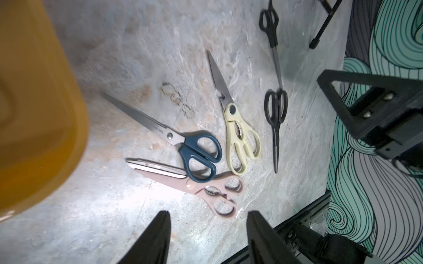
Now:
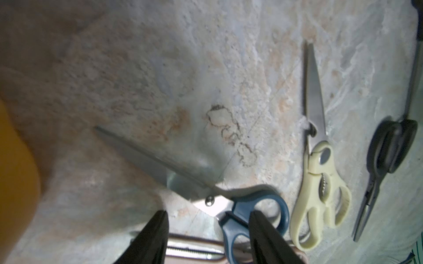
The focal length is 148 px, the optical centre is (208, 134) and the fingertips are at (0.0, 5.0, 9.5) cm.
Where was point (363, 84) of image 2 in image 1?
[247, 71]
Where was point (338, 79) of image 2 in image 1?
[231, 68]
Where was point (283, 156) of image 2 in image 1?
[210, 112]
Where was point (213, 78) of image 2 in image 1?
[161, 69]
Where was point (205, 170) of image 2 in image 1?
[164, 119]
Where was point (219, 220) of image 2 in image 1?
[177, 148]
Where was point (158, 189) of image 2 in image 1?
[139, 131]
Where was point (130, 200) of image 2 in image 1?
[123, 137]
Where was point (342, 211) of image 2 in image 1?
[258, 148]
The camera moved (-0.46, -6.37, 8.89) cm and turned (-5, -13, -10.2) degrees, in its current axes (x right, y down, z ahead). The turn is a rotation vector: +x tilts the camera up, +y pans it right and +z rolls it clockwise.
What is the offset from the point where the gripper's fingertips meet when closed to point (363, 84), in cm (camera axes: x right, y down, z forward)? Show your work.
Same point in image 1: (247, 71)
Lens distortion: small
Corrected for the turn = (247, 71) rotated by (5, 13, 10.2) degrees = (302, 60)
Disparity in x = 302 - 363 = -61 px
Pixels from centre = 302 - 208 = 94 px
Depth = (focal length * move right - pixels from centre * move ahead) / disparity = (148 * (-0.46) - 94 * 8.89) / (-61) = (-68.08 - 835.66) / (-61) = -903.74 / (-61) = 14.8 cm
Right of the camera: about 15.5 cm
Down from the camera: about -4.7 cm
From the fingertips = (right, down, depth) - fingertips = (15.5, -4.7, 14.8) - (0.0, 5.0, 9.5) = (15.5, -9.7, 5.3) cm
Would closing now pinch that exact spot? no
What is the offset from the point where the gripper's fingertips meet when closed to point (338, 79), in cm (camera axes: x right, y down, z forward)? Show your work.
Same point in image 1: (231, 68)
Lens distortion: small
Corrected for the turn = (231, 68) rotated by (5, 13, 10.2) degrees = (284, 55)
Disparity in x = 284 - 338 = -54 px
Pixels from centre = 284 - 208 = 76 px
Depth = (focal length * move right - pixels from centre * move ahead) / disparity = (148 * (-0.46) - 76 * 8.89) / (-54) = (-68.08 - 675.64) / (-54) = -743.72 / (-54) = 13.8 cm
Right of the camera: about 12.1 cm
Down from the camera: about -4.8 cm
From the fingertips = (right, down, depth) - fingertips = (12.1, -4.8, 13.8) - (0.0, 5.0, 9.5) = (12.1, -9.8, 4.3) cm
Would closing now pinch that exact spot? no
